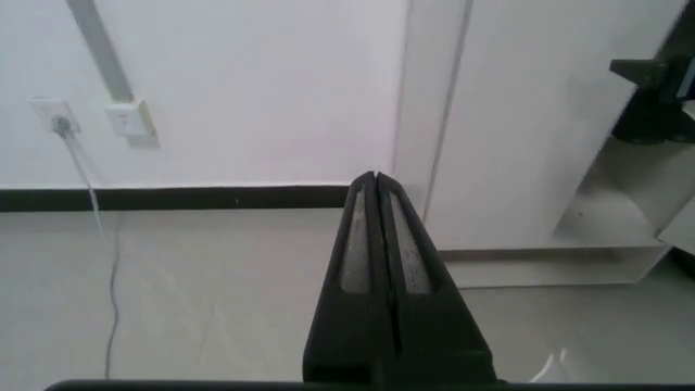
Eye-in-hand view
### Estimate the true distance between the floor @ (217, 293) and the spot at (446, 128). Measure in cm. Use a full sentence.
The distance of the floor @ (217, 293) from the spot at (446, 128) is about 44 centimetres.

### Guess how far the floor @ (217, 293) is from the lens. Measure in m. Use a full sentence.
From the viewpoint of this photo, the floor @ (217, 293) is 0.58 metres away.

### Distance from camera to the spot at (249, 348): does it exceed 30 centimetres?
Yes

